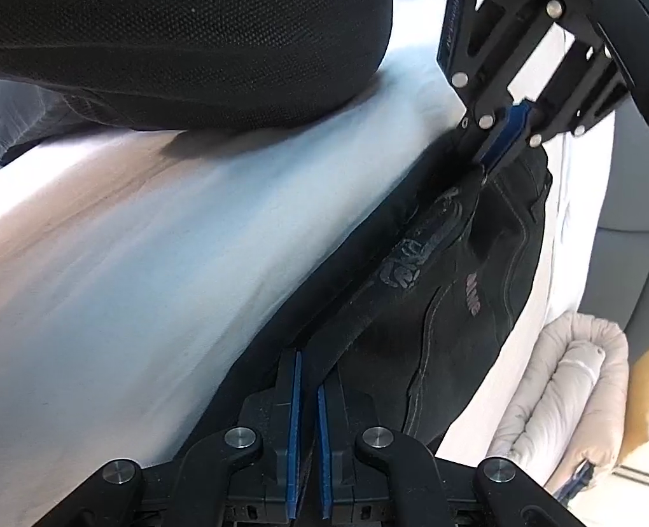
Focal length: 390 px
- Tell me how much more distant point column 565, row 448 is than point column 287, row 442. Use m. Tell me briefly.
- 0.743 m more distance.
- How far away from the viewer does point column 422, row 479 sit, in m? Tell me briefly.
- Approximately 0.065 m.
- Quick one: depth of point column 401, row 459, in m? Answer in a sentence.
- It's about 0.071 m away.
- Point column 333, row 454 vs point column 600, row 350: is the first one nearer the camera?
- yes
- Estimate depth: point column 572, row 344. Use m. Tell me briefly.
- Looks like 1.046 m.
